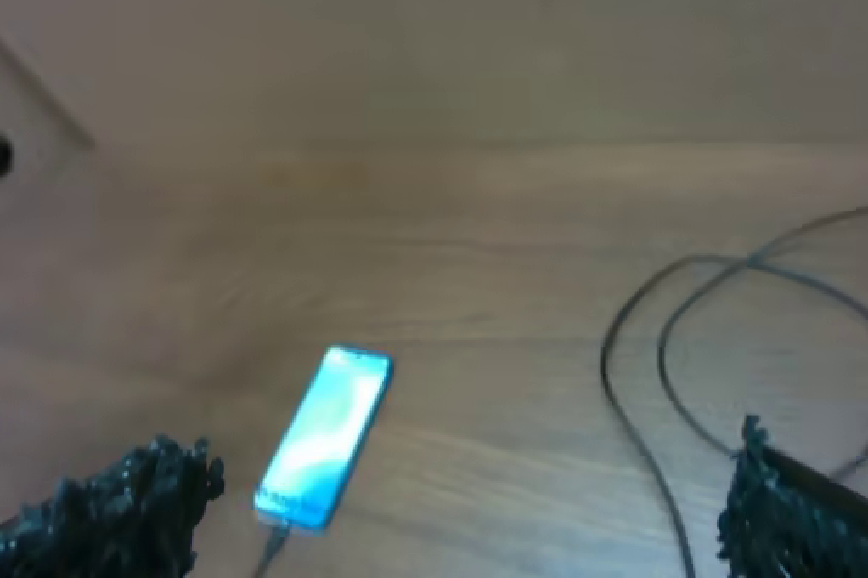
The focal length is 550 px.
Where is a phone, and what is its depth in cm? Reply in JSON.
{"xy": [308, 475], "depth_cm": 47.3}
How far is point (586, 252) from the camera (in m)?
0.557
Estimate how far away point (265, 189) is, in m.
0.763
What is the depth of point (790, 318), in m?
0.459
